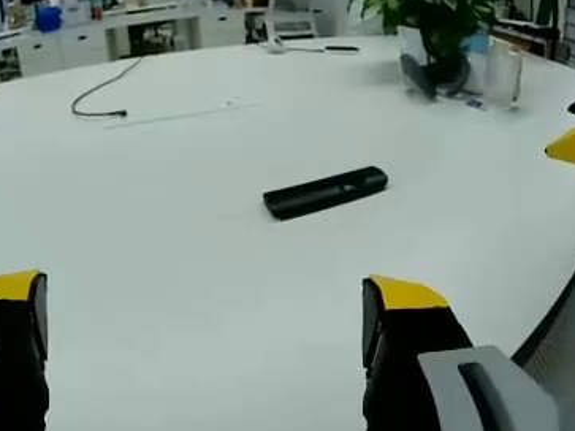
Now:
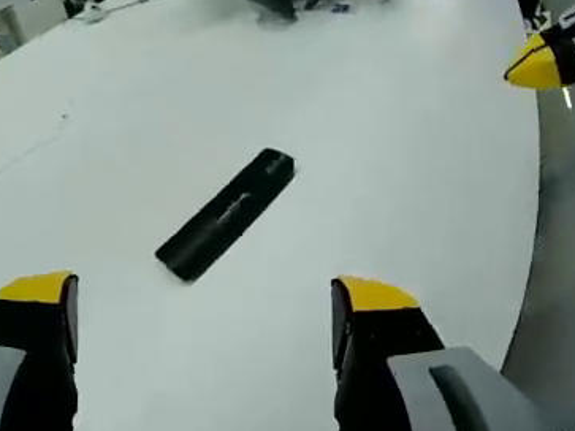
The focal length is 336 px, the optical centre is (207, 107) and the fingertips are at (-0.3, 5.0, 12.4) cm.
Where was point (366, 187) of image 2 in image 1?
[435, 216]
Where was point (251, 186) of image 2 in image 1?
[353, 183]
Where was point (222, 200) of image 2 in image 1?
[326, 183]
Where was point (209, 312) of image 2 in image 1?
[283, 245]
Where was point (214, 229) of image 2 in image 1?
[313, 198]
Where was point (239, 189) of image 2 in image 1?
[344, 182]
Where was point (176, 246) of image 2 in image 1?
[280, 197]
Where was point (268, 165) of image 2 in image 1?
[369, 176]
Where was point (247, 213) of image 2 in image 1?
[342, 197]
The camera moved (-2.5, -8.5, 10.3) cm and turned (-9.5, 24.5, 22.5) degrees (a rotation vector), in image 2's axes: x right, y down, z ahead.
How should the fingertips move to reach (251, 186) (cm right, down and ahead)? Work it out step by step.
In image 1: (353, 183)
Lens distortion: noticeable, but triangulation still works here
Corrected for the turn = (353, 183) rotated by (9.5, -24.5, -22.5) degrees = (209, 94)
Shift in y = 94 - 186 = -92 px
Pixels from centre = 94 - 107 = -13 px
Depth = (focal length * move down - pixels from centre * move ahead) / shift = (336 * (-8.5) - (-13) * 10.3) / (-92) = (-2856 - (-133.9)) / (-92) = -2722.1 / (-92) = 29.6 cm
Right of the camera = (x - centre x) * depth / focal length = (251 - 207) * 29.6 / 336 = 3.9 cm
Down from the camera = (y - centre y) * depth / focal length = (186 - 107) * 29.6 / 336 = 7.0 cm
Offset = (right, down, depth) - fingertips = (3.9, 7.0, 29.6) - (-0.3, 5.0, 12.4) = (4.2, 2.0, 17.2) cm
Between the fingers? no
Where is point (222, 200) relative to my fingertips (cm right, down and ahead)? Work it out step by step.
In image 1: (326, 183)
Lens distortion: small
Corrected for the turn = (326, 183) rotated by (9.5, -24.5, -22.5) degrees = (188, 104)
Shift in y = 104 - 200 = -96 px
Pixels from centre = 104 - 107 = -3 px
Depth = (focal length * move down - pixels from centre * move ahead) / shift = (336 * (-8.5) - (-3) * 10.3) / (-96) = (-2856 - (-30.9)) / (-96) = -2825.1 / (-96) = 29.4 cm
Right of the camera ≈ 1.3 cm
Down from the camera ≈ 8.4 cm
Offset = (right, down, depth) - fingertips = (1.3, 8.4, 29.4) - (-0.3, 5.0, 12.4) = (1.6, 3.4, 17.0) cm
Between the fingers? no
